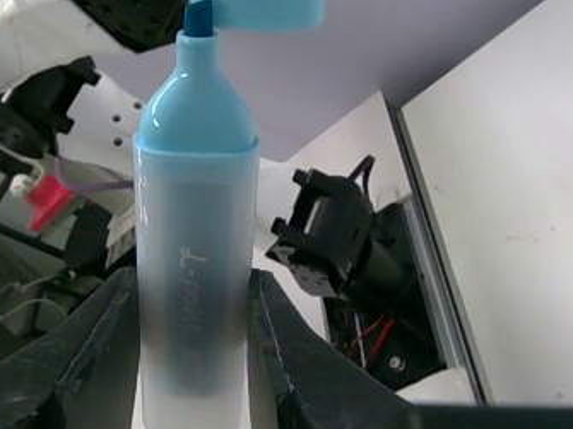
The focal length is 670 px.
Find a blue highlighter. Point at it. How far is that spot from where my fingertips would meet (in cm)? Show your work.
Where the fingertips would meet: at (193, 284), depth: about 14.9 cm
Blue highlighter: at (195, 144), depth: about 12.4 cm
Forward = object depth - fingertip depth = 12.4 - 14.9 = -2.5 cm
Right of the fingertips: about 0.1 cm
Down from the fingertips: about -2.9 cm
Distance = sqrt(forward^2 + right^2 + down^2) = sqrt((-2.5)^2 + 0.1^2 + (-2.9)^2) = 3.8 cm
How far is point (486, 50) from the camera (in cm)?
72.0
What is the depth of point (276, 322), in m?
0.11
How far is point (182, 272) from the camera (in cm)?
13.6
